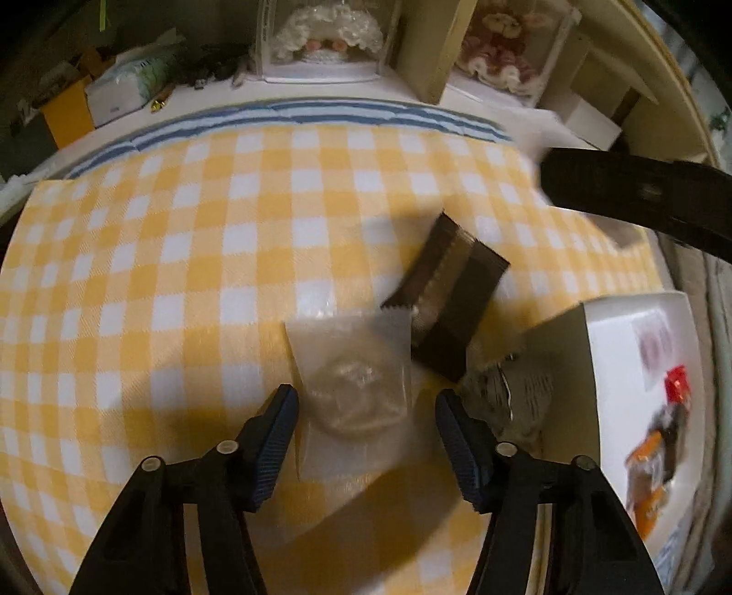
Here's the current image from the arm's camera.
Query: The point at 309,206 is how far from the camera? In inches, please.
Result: ~6.6 in
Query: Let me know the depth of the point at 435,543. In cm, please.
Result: ~10.6 cm
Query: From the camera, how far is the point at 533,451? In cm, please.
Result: ~12.3 cm
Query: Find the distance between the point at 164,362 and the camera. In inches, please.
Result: ~4.8 in
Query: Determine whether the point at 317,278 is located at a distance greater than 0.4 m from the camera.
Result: no
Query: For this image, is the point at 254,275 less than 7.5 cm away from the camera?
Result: no
